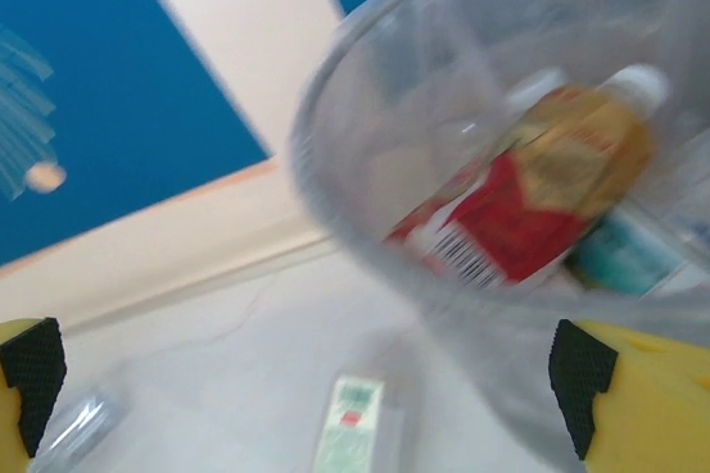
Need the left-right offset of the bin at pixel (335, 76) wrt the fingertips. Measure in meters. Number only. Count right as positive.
0.017
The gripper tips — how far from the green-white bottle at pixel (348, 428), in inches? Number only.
12.1
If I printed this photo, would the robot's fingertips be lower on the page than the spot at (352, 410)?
no
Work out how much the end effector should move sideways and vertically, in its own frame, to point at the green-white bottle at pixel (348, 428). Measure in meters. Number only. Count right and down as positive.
(0.031, 0.256)
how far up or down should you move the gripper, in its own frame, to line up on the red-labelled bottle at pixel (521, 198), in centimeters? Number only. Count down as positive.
4.8
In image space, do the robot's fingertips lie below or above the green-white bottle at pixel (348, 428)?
above
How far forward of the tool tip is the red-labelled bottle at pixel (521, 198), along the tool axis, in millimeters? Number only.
136
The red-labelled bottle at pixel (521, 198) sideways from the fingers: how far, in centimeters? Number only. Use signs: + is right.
10.1
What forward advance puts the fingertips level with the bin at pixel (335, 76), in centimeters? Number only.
21.3
